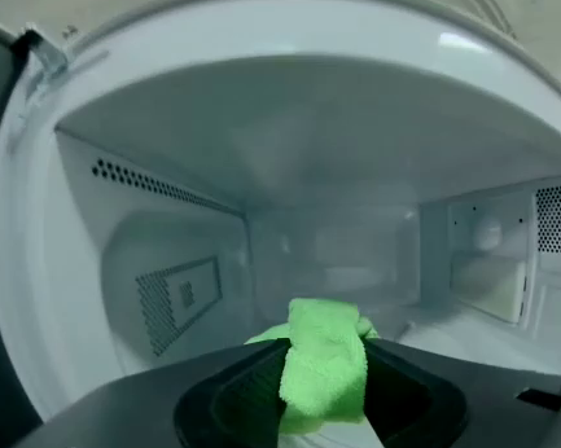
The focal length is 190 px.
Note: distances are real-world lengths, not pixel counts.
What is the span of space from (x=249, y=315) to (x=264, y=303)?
0.115ft

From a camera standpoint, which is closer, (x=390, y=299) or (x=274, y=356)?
(x=274, y=356)

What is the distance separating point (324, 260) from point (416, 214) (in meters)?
0.179

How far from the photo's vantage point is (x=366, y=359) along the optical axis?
2.80 inches

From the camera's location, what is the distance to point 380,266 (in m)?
0.286

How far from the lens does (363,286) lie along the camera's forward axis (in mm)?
286

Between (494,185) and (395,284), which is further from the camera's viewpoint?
(395,284)

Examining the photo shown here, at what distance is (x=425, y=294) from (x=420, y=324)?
8.7cm

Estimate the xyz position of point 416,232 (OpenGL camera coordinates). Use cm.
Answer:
(23.0, -1.1, -28.3)

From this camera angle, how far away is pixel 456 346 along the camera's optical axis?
0.146 meters

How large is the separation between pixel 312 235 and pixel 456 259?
21.3 centimetres

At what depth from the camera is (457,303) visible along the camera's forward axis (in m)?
0.185

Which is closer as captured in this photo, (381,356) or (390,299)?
(381,356)

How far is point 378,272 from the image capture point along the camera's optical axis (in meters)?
0.286

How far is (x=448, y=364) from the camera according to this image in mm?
46

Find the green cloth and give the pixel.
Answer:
(324,323)

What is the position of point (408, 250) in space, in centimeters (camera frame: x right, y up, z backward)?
(21.6, -4.3, -28.3)

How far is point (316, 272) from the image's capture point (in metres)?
0.292
